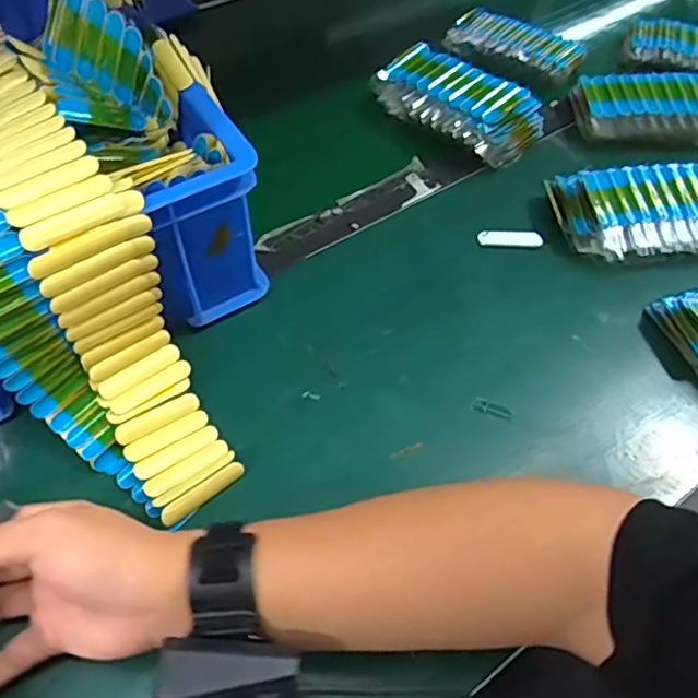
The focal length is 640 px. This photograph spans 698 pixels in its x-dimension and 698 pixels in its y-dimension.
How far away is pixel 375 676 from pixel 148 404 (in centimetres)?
24.5

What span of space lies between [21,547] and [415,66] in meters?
0.598

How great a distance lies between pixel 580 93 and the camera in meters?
0.692

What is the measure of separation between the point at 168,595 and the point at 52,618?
8.2cm

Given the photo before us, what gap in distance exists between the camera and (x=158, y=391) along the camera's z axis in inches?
19.25

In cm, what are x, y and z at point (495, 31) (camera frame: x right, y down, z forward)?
(18.3, -39.7, 77.4)

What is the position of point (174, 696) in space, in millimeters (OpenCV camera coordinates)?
(-83, 165, 317)

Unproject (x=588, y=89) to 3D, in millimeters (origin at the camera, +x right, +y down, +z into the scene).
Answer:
(268, -291, 695)

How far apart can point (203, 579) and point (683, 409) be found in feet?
1.278

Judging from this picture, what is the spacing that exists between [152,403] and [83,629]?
0.540 ft

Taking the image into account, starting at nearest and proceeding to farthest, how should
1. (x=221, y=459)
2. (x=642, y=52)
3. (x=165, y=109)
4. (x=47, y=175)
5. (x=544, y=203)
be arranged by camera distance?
1. (x=47, y=175)
2. (x=221, y=459)
3. (x=165, y=109)
4. (x=544, y=203)
5. (x=642, y=52)

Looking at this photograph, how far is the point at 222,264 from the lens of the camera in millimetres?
503

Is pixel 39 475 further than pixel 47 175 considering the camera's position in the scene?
Yes

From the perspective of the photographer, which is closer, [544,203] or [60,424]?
[60,424]

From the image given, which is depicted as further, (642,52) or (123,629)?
(642,52)

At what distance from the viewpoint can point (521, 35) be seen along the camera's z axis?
0.774 metres

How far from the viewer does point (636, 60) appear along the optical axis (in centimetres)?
76.6

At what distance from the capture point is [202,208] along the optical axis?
450 millimetres

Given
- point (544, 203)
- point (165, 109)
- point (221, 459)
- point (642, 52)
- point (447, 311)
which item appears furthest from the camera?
point (642, 52)

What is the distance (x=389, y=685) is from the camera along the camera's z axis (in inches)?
14.67

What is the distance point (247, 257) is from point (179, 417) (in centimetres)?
13.8

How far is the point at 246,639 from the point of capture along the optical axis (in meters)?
0.344

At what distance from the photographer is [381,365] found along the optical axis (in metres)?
0.522
